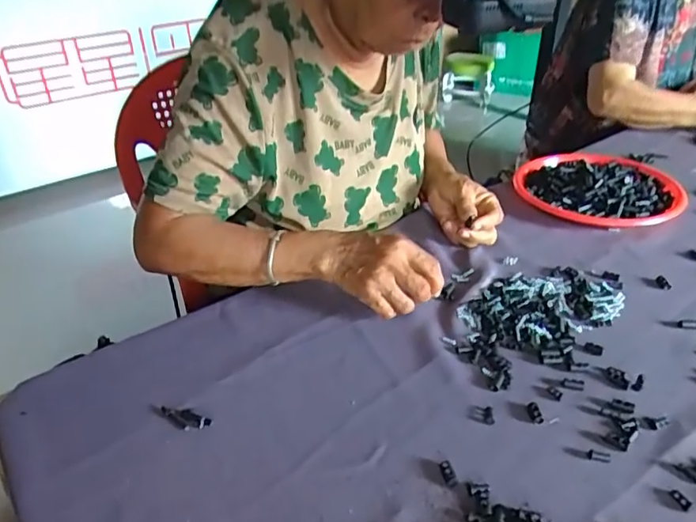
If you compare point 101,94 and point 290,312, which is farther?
point 101,94

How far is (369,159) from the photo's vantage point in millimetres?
710

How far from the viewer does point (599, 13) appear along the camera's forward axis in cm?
109.5

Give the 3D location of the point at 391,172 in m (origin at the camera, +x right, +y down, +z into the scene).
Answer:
(0.060, -0.121, 0.741)

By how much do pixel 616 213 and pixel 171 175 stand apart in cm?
58.5

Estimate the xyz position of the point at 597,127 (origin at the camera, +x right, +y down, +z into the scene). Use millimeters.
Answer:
(548, -293, 1199)

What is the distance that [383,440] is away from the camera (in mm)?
456

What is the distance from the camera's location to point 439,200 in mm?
779

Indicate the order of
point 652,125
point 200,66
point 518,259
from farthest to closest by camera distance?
point 652,125, point 518,259, point 200,66

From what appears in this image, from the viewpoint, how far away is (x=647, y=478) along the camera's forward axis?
0.425m

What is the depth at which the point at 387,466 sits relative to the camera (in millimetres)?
436

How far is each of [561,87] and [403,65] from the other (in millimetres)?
713

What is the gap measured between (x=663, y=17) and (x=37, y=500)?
1.321m

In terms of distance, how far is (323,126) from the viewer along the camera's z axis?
664 millimetres

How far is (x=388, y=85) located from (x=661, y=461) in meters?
0.502

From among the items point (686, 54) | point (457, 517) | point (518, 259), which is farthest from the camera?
point (686, 54)

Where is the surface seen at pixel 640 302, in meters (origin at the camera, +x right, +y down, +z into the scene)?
(0.326, 0.046, 0.610)

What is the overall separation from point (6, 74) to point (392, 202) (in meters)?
2.160

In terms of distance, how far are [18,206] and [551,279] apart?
7.227 ft

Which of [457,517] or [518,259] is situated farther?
[518,259]

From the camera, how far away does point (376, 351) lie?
55.8 cm

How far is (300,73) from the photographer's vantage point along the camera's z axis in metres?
0.621

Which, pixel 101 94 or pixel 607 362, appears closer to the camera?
pixel 607 362
